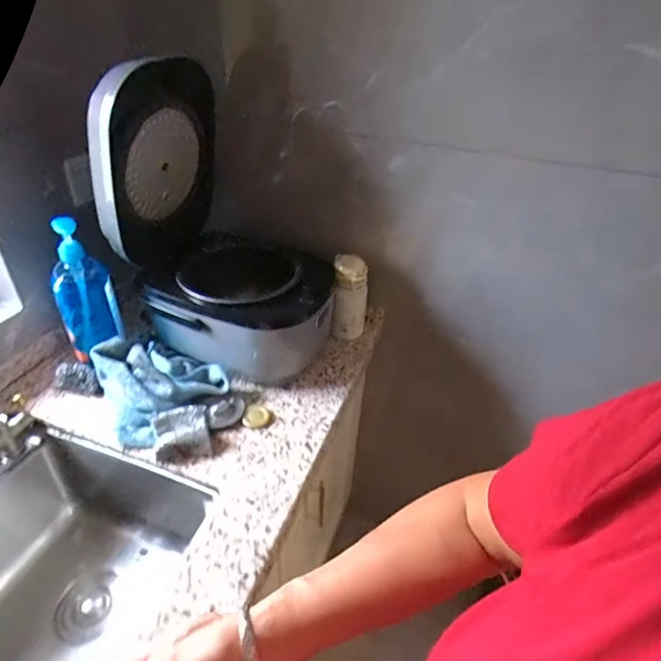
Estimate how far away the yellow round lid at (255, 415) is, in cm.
79.4
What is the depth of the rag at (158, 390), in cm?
80.2
